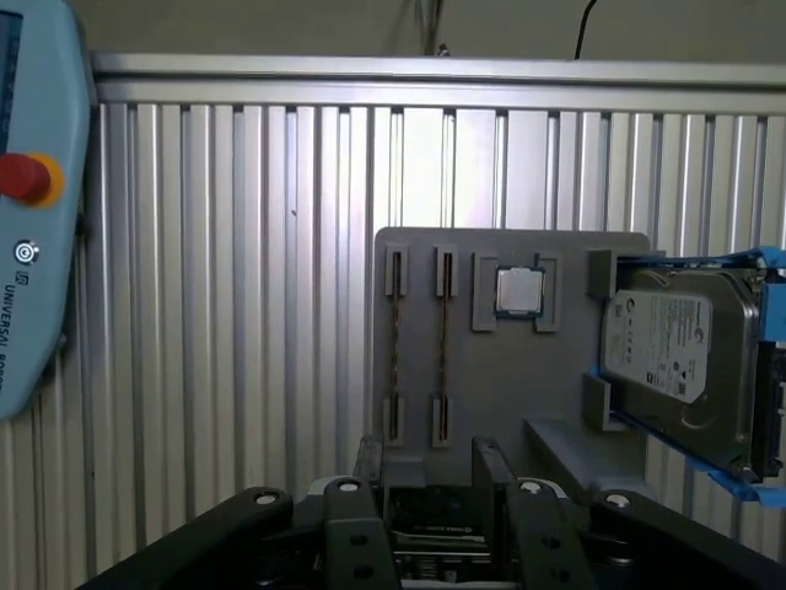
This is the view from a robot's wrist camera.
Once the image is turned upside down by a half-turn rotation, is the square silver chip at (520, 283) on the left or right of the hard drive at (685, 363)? right
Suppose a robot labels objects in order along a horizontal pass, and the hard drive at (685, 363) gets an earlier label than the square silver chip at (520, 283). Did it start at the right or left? right
